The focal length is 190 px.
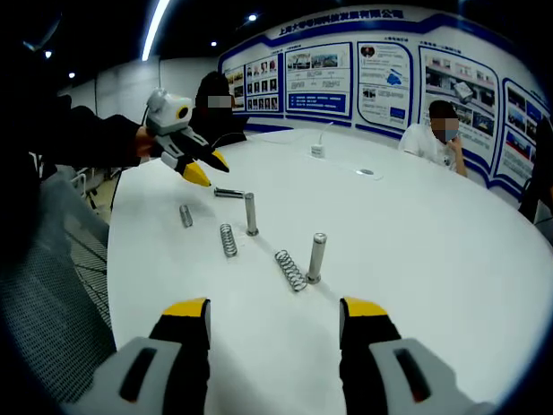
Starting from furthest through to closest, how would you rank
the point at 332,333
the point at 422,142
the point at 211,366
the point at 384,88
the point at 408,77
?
the point at 384,88 → the point at 408,77 → the point at 422,142 → the point at 332,333 → the point at 211,366

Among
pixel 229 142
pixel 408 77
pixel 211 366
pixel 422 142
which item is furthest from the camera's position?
pixel 408 77

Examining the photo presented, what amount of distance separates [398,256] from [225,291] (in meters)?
0.213

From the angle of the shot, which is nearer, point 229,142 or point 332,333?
point 332,333

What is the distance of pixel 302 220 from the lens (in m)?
0.280

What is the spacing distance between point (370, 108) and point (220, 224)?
7.281ft

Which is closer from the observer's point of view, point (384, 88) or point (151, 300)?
point (151, 300)

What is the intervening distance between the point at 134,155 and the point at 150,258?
212 mm

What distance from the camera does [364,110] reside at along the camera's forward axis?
183.2cm

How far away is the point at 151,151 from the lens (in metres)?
0.285

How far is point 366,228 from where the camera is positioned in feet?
0.850

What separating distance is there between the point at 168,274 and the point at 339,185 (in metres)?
0.354

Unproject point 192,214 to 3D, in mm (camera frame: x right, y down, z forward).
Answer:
(-141, 12, 295)

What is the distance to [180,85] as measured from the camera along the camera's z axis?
3215mm

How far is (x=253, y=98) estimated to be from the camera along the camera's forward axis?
318.9 cm

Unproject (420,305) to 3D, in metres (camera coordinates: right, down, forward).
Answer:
(0.154, 0.103, 0.137)

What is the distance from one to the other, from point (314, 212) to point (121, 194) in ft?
1.604

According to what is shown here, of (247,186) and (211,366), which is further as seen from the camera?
(247,186)

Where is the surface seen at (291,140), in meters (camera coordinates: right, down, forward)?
(0.070, -0.309, 0.829)

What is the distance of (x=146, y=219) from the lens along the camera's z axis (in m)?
0.282

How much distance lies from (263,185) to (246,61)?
12.742 feet

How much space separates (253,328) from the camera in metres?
0.137

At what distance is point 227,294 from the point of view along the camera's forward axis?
16.8 cm
